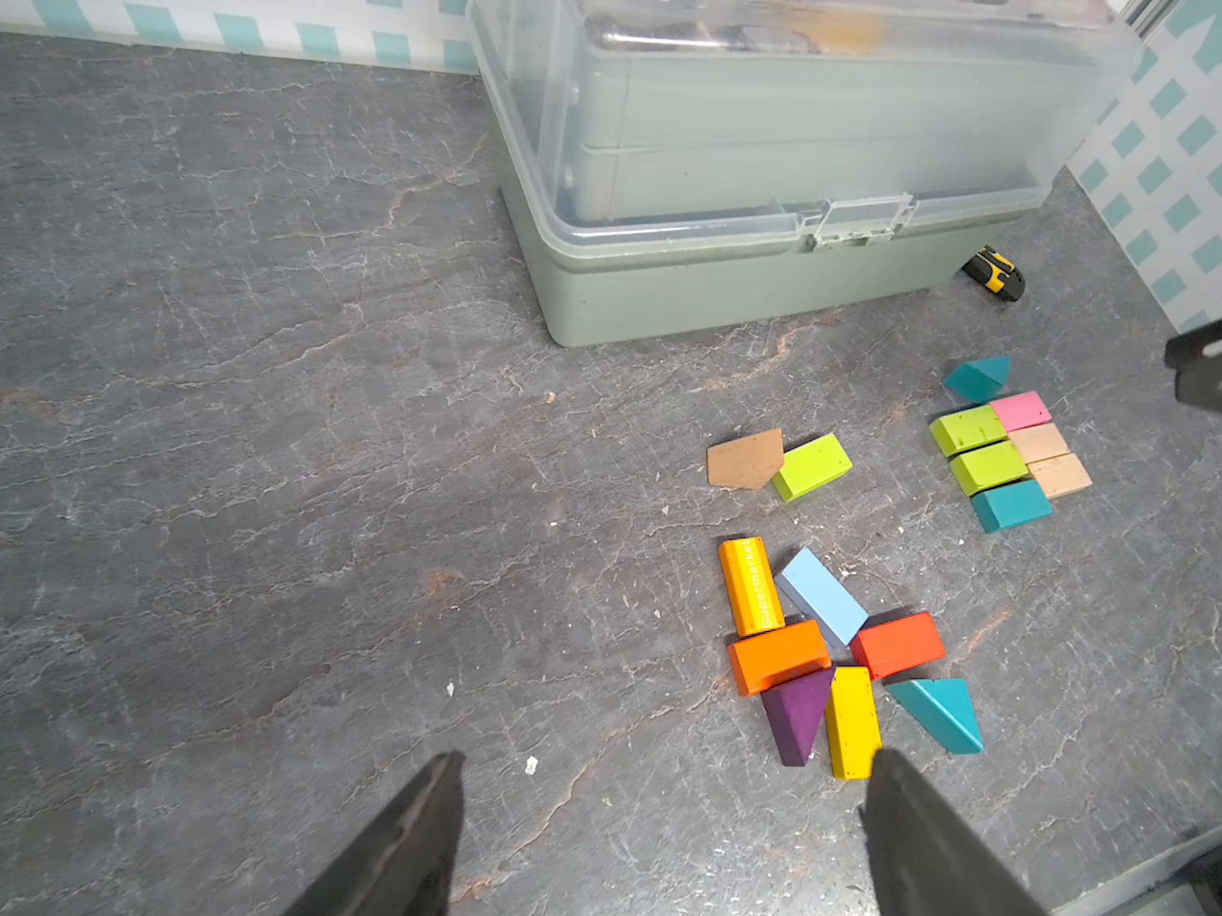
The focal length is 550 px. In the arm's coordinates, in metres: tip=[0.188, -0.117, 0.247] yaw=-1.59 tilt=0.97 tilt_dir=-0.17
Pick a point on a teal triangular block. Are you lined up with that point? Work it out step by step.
Teal triangular block: at (939, 704)
Where the gripper would land if lowered straight down: (566, 792)
Error right in the picture ≈ 0.223 m
Error up in the picture ≈ 0.045 m
Picture right, in the arm's axes = (cos(yaw), sin(yaw)) = (cos(-1.59), sin(-1.59)) = (-0.019, -1.000)
Picture up, in the arm's axes = (-sin(yaw), cos(yaw)) = (1.000, -0.019)
Move = error right × picture right + error up × picture up = 0.223 × (-0.019, -1.000) + 0.045 × (1.000, -0.019) = (0.041, -0.224) m
Goal = tip + move = (0.188, -0.117) + (0.041, -0.224) = (0.229, -0.341) m
Distance to move = √(0.041² + (-0.224)²) = 0.228 m
Lined up (within 0.02 m)? 0.228 ≥ 0.02, so no
